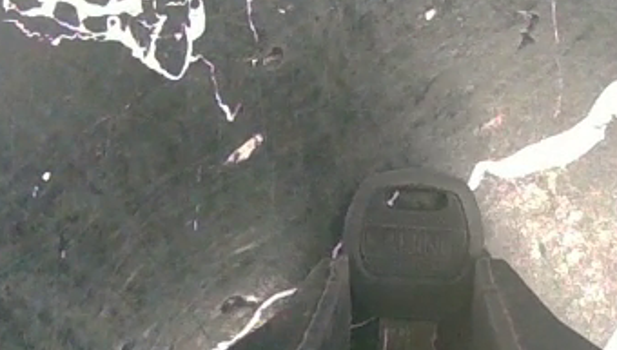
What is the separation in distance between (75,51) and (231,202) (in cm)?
4.2

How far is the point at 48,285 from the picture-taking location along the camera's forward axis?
0.16m

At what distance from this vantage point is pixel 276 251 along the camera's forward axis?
0.16 meters

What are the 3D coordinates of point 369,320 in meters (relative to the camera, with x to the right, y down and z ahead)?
(0.012, 0.028, 0.152)

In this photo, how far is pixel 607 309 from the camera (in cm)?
14.8

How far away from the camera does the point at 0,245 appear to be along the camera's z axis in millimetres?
163

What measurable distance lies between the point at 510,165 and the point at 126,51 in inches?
3.08

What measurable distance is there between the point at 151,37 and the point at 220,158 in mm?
27

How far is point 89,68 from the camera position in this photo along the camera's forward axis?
0.16 meters

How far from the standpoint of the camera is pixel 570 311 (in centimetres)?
14.9

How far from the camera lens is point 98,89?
16.0 centimetres

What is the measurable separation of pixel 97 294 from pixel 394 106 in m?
0.07

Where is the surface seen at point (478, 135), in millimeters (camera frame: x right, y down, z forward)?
(33, -8, 151)

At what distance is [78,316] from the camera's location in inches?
6.35

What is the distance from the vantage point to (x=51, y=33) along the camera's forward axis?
16.1 centimetres

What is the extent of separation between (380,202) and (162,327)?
50 mm

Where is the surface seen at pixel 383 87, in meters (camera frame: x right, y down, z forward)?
(0.015, -0.017, 0.153)
